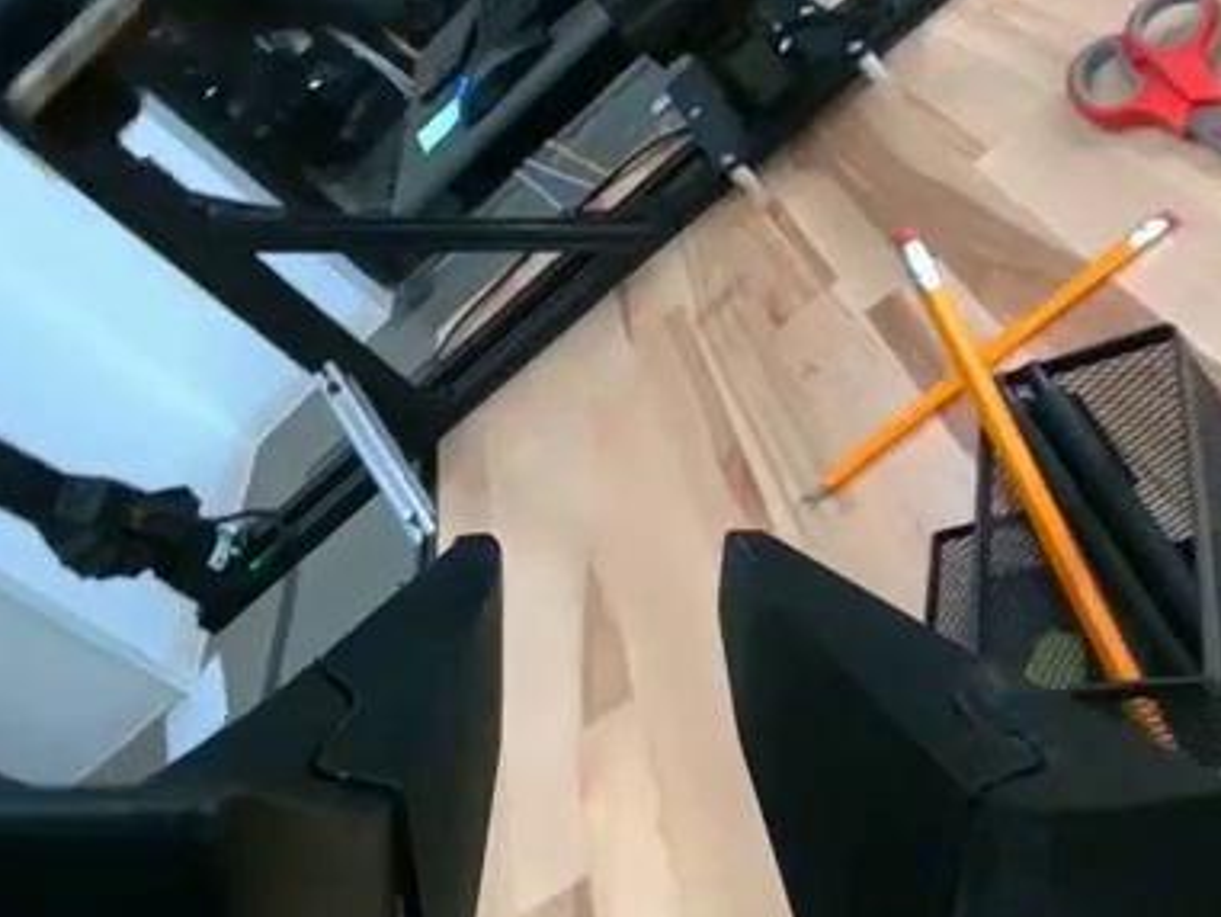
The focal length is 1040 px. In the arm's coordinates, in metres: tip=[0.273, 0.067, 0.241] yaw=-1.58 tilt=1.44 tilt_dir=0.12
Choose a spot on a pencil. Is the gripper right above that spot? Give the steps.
Pencil: at (1152, 232)
Where the gripper would land: below the image
Error right in the image: about 0.115 m
Error up in the image: about 0.322 m
Image right, in the arm's axes = (cos(yaw), sin(yaw)) = (cos(-1.58), sin(-1.58)) = (-0.009, -1.000)
Image up, in the arm's axes = (-sin(yaw), cos(yaw)) = (1.000, -0.009)
Move = error right * image right + error up * image up = 0.115 * (-0.009, -1.000) + 0.322 * (1.000, -0.009) = (0.321, -0.118) m
Goal = tip + move = (0.273, 0.067) + (0.321, -0.118) = (0.594, -0.051) m
Distance to move = sqrt(0.321^2 + (-0.118)^2) = 0.342 m
Lined up (within 0.02 m)? 0.342 >= 0.02, so no
